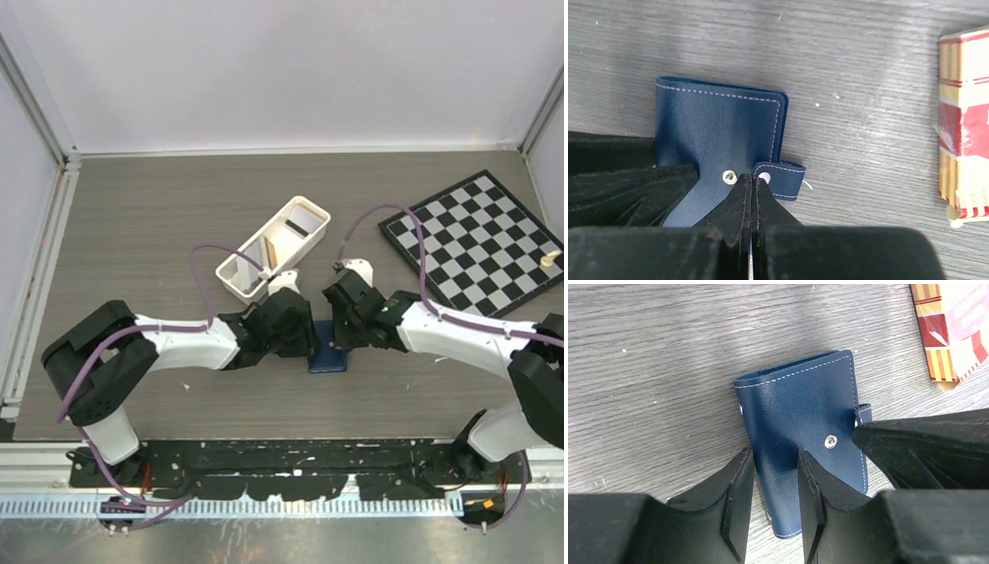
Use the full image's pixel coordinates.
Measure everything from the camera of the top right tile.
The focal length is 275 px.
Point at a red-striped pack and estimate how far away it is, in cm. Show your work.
Position in the image: (982, 120)
Edge pixels: (981, 28), (981, 220)
Size in the image = 220 - 28 = 192 px
Real size ≈ 9.6 cm
Distance from the camera = focal length · real size / size in the image = 275 · 9.6 / 192 = 13.8 cm
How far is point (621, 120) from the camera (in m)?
0.18
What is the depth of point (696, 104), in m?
0.15
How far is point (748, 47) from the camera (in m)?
0.15
